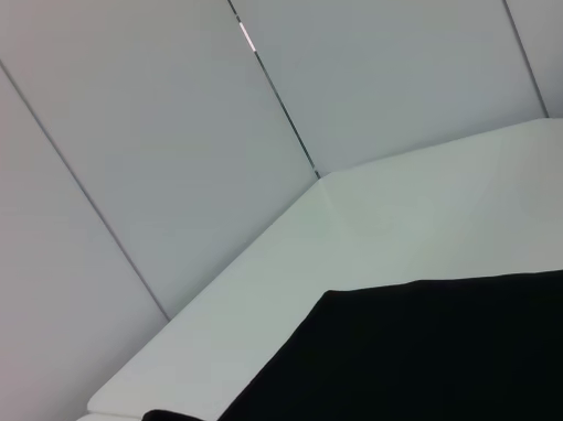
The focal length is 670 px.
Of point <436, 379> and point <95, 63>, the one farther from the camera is point <95, 63>.
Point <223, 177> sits 103cm from the camera.
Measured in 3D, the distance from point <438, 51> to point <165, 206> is 44cm.
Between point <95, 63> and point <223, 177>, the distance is 25cm.
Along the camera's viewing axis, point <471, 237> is 70cm out.
